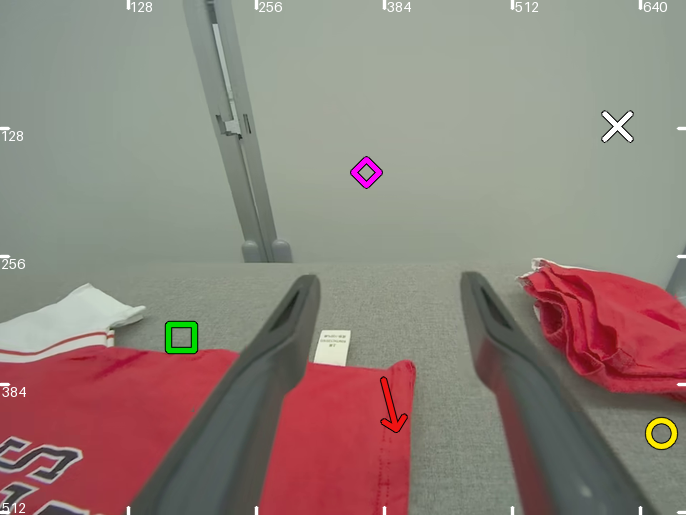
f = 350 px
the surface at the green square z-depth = 34 cm
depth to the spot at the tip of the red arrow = 23 cm
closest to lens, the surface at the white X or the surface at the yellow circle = the surface at the yellow circle
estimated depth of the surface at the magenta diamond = 71 cm
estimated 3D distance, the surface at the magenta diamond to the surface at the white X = 49 cm
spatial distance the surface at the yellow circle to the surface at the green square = 39 cm
